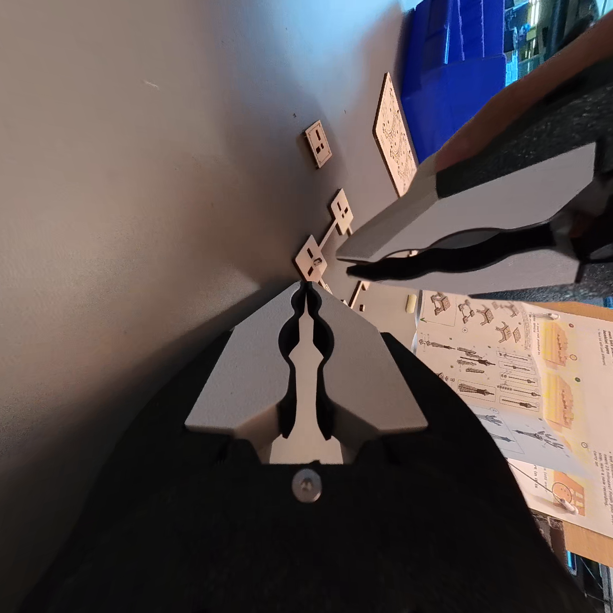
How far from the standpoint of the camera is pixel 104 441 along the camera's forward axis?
7.8 cm

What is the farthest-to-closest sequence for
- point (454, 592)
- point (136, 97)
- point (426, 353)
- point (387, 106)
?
point (426, 353) → point (387, 106) → point (136, 97) → point (454, 592)

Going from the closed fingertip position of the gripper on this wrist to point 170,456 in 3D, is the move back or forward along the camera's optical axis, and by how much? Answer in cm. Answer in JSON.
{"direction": "back", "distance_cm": 9.5}

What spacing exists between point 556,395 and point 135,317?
1.661 feet

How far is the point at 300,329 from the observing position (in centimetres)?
15.6

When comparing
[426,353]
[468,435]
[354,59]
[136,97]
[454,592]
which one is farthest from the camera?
[426,353]

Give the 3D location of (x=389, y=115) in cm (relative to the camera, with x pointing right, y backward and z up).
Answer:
(8.9, -27.5, 20.4)

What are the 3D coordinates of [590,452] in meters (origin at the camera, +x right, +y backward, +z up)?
(0.362, -0.328, -0.187)

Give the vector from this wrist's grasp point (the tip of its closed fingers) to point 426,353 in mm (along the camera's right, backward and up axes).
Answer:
(173, -219, -82)

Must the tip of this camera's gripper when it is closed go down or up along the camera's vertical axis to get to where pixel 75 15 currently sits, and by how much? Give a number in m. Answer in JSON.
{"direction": "up", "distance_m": 0.067}

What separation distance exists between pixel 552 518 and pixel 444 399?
15.98 inches

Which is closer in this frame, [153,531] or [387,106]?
[153,531]

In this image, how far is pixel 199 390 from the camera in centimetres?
7.2

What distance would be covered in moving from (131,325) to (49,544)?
60mm

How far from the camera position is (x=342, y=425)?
0.070 metres

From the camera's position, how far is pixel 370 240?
0.127 metres

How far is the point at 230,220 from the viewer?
0.115m

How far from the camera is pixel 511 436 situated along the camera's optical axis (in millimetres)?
297

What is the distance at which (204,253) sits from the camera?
4.13 inches

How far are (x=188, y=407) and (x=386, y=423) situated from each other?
2.02 inches

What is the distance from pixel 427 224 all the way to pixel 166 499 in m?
0.119

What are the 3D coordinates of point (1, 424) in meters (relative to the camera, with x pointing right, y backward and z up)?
(-0.073, -0.062, -0.028)

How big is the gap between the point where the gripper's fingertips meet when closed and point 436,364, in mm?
297

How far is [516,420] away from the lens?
0.324 m

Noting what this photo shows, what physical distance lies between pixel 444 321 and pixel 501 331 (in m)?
0.083

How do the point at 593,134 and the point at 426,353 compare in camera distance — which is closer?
the point at 593,134

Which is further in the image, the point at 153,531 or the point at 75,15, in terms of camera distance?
the point at 75,15
